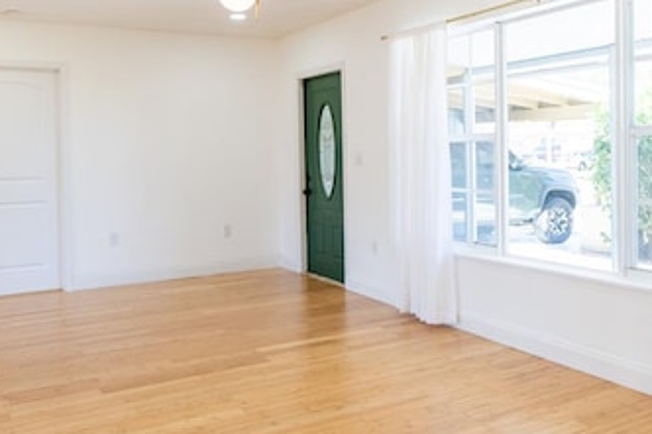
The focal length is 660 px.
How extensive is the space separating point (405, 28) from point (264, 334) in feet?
8.43

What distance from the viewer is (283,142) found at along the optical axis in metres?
7.31

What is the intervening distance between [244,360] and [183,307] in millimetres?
1627

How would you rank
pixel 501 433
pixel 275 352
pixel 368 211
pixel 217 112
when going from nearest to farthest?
pixel 501 433, pixel 275 352, pixel 368 211, pixel 217 112

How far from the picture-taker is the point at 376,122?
5.69 metres

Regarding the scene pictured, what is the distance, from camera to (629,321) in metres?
3.65

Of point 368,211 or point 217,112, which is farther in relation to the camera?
point 217,112

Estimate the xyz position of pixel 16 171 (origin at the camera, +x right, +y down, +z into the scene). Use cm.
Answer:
(-293, -45, 639)

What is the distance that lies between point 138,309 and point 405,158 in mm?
2600

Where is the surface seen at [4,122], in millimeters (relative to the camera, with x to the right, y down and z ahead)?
(-3018, -901, 6298)

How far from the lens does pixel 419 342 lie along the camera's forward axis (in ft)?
15.1

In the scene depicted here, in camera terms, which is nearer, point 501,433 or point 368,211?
point 501,433

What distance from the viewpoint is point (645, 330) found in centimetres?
357

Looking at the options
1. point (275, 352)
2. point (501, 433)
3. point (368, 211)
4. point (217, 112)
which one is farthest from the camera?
point (217, 112)

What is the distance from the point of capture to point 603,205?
12.9 feet

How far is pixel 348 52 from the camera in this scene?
19.7ft

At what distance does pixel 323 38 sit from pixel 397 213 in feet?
7.07

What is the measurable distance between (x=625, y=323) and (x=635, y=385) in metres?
0.33

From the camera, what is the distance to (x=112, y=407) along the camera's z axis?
3.65m

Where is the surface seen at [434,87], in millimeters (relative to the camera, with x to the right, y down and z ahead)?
(805, -961, 4802)

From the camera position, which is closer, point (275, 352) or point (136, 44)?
point (275, 352)

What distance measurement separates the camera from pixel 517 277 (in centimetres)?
440

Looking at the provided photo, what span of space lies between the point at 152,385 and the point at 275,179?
388cm
